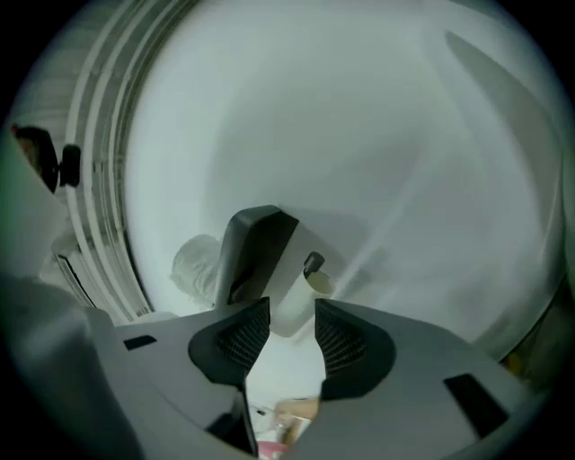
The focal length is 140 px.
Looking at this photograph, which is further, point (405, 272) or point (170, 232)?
point (170, 232)

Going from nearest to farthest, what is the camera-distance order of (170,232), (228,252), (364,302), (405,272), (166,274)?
(228,252) → (405,272) → (364,302) → (170,232) → (166,274)

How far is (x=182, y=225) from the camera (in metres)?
0.305

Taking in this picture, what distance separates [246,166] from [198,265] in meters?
0.176

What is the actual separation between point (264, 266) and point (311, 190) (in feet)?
0.416

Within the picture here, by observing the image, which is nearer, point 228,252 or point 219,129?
point 228,252

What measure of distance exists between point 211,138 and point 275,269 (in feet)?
0.911

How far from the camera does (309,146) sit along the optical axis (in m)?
0.166

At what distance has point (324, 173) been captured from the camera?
0.554 feet

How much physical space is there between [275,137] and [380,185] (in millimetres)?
160

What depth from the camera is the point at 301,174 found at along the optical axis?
179 mm

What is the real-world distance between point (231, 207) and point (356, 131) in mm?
229

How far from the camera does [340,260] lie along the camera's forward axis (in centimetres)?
18.6

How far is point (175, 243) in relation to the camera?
343 mm

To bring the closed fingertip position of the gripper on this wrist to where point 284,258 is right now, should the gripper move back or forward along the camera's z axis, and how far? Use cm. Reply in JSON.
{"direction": "forward", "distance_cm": 11.1}

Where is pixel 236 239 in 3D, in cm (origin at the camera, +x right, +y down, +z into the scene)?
(-5.1, 0.8, 12.5)

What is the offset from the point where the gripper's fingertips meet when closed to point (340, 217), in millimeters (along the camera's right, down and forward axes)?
(75, -70, 67)

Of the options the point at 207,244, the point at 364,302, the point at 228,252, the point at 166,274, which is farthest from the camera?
the point at 166,274

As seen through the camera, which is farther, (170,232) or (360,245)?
(170,232)

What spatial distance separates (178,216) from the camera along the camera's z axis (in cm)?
30.4

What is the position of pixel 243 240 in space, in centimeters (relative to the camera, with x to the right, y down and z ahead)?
(-4.5, 0.9, 12.7)

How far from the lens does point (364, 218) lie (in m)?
0.163

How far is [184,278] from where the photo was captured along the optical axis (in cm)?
17.9

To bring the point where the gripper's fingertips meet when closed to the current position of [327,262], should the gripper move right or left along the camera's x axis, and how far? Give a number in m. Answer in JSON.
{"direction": "right", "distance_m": 0.062}

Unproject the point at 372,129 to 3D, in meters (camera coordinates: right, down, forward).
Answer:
(0.104, -0.128, 0.132)

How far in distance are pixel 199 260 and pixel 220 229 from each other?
3.33 inches

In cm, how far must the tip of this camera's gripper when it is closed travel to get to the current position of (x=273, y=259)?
9.9
